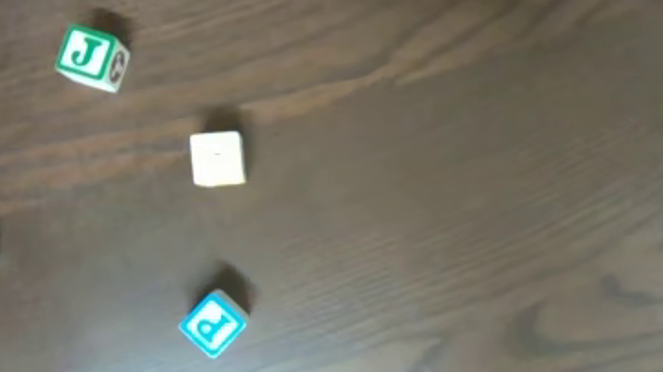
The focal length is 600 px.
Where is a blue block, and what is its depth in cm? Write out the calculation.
Pixel: (216, 323)
Opposite edges: (194, 343), (234, 303)
Apparent size = √((234 - 194)² + (343 - 303)²) = 57 px
Physical size ≈ 3.4 cm
Distance = focal length · physical size / apparent size = 600 · 3.4 / 57 = 35.8 cm
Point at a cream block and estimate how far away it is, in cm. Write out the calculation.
Pixel: (218, 157)
Opposite edges: (215, 131), (220, 186)
Apparent size = √((220 - 215)² + (186 - 131)²) = 55 px
Physical size ≈ 3.4 cm
Distance = focal length · physical size / apparent size = 600 · 3.4 / 55 = 37.1 cm
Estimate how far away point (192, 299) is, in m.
0.40
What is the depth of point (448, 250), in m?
0.42
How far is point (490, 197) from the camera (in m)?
0.43
